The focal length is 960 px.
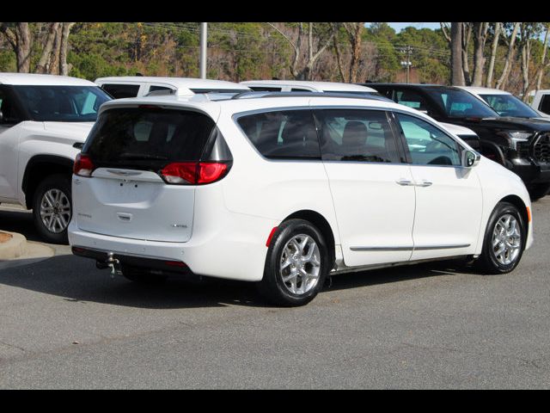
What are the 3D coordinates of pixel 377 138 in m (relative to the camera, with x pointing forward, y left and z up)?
(8.98, -0.96, 0.63)

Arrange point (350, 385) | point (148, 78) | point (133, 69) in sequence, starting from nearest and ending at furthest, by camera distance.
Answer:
point (350, 385) → point (148, 78) → point (133, 69)

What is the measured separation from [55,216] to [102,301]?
11.0 ft

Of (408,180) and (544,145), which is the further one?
(544,145)

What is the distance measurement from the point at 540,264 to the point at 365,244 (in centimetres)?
293

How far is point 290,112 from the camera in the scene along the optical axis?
8375 mm

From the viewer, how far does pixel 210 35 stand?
69.8 meters

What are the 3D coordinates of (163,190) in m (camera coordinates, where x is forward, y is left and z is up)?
(7.75, 0.90, 0.13)

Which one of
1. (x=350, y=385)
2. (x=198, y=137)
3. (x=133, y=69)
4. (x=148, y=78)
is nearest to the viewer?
(x=350, y=385)

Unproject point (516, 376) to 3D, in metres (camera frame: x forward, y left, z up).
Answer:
(6.20, -1.55, -1.09)

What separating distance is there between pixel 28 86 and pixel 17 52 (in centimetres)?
1380

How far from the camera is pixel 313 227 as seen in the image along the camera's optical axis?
326 inches

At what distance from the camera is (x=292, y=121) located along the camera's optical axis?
329 inches

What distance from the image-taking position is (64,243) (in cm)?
1130

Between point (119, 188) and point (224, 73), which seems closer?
point (119, 188)

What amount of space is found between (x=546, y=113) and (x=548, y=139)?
745 cm

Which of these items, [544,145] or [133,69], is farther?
[133,69]

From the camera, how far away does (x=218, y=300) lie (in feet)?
27.8

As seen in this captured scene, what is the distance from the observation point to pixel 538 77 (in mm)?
68500

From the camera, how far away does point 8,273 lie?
9539 millimetres

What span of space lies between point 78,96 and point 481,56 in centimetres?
2804

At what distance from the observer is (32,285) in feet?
29.4

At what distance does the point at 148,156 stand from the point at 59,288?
1731mm
